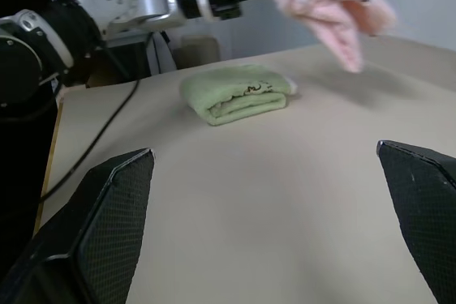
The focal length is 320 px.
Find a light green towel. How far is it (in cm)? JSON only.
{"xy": [227, 94], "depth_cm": 45.2}
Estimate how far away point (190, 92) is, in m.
0.474
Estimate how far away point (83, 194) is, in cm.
6.8
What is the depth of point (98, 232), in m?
0.063
